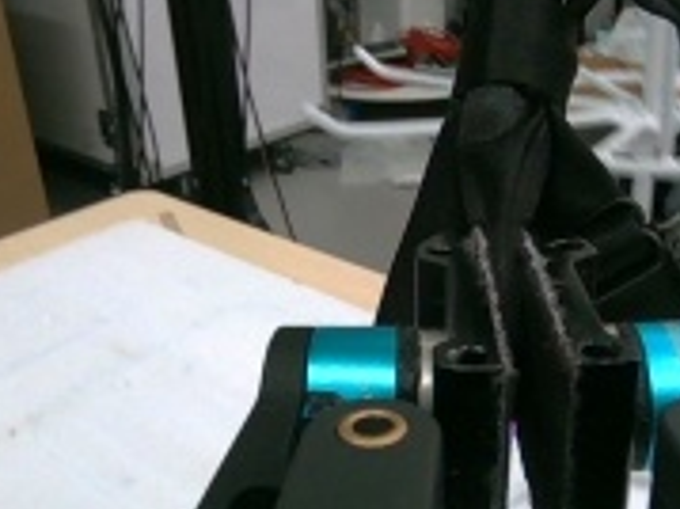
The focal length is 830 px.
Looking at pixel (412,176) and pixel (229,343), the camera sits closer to pixel (229,343).
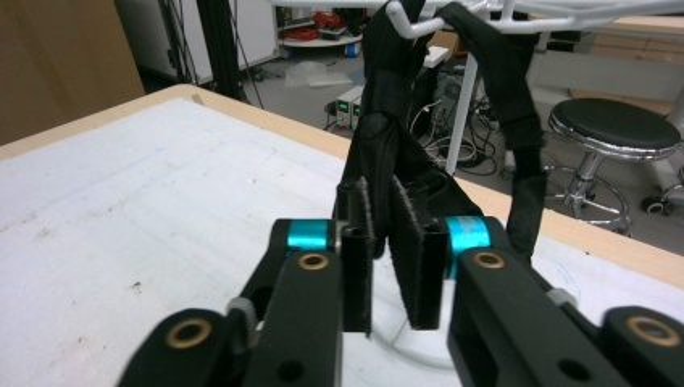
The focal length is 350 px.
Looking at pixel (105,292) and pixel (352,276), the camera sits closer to pixel (352,276).
